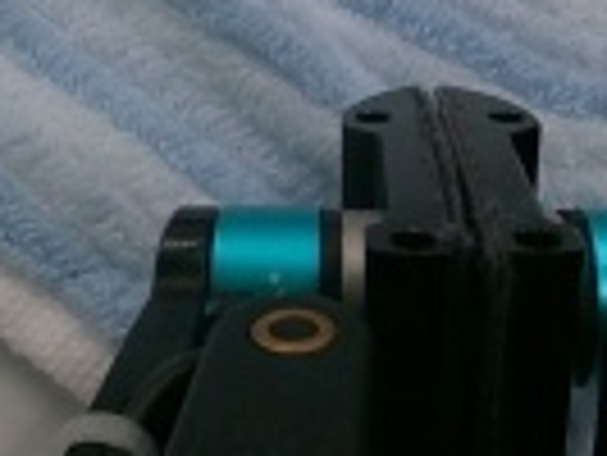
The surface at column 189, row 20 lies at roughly 4.3 in from the camera.
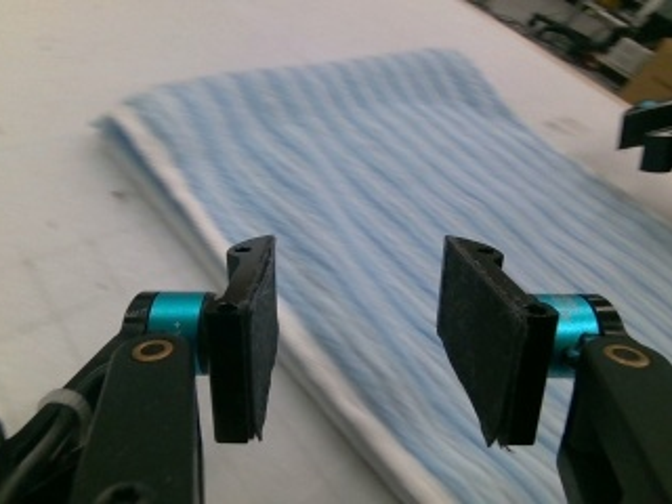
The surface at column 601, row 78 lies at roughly 116.3 in from the camera.
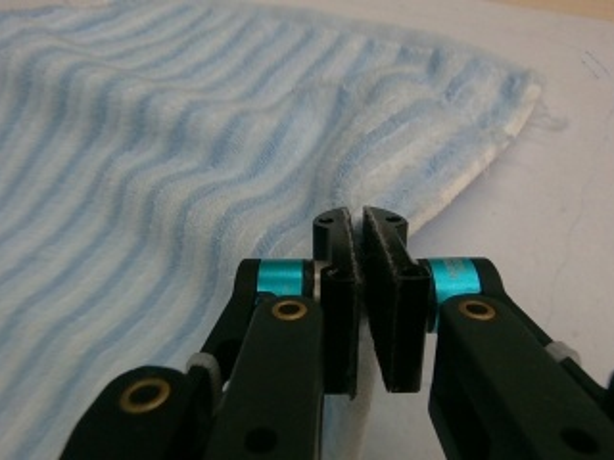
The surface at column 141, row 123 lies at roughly 7.1 in from the camera.
